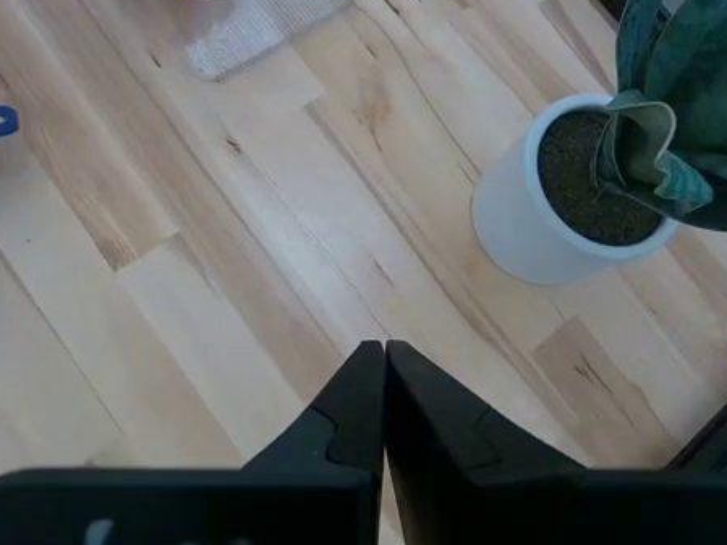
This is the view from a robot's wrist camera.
In the depth comparison of point column 156, row 455 and point column 629, row 466, the closer one is point column 156, row 455.
Along the camera's viewing axis, point column 60, row 152 is 0.307 m out.
Seen from the camera, point column 279, row 380 lies at a depth of 0.304 m.
Measured from the camera, point column 83, row 199 is 0.304 m away.
Taking depth into account, point column 156, row 455 and point column 60, row 152 are 0.189 m apart.
Point column 517, row 384 is at a depth of 0.332 m.
